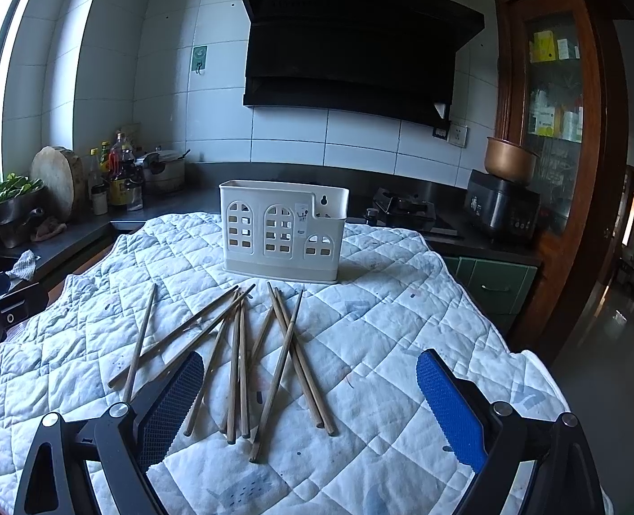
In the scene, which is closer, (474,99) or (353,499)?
(353,499)

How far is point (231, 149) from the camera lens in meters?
1.151

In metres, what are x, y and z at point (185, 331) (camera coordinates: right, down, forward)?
(-0.158, 0.087, 0.297)

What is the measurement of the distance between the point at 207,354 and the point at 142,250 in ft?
1.164

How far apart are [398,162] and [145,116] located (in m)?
1.245

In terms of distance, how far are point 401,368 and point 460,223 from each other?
3.011ft

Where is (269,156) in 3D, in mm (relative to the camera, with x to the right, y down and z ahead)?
(-208, -456, 1174)

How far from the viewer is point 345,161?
1188 mm

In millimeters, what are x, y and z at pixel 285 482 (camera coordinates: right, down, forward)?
(-22, 167, 155)

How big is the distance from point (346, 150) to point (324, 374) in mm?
1087

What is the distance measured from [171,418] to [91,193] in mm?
1058

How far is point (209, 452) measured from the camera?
0.167 metres

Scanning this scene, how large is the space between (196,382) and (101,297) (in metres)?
0.373

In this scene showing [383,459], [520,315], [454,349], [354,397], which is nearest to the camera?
[383,459]

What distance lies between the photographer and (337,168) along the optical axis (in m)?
1.177

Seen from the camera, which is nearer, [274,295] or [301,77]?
[274,295]

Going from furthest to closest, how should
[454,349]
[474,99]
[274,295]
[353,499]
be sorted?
[474,99] → [274,295] → [454,349] → [353,499]

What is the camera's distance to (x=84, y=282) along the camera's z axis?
34.2 centimetres

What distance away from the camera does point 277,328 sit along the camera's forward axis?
1.071 feet

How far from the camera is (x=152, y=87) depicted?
3.233 feet

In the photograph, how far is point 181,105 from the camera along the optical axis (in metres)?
1.047

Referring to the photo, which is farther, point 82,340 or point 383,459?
point 82,340

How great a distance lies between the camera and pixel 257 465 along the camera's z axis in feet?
0.542
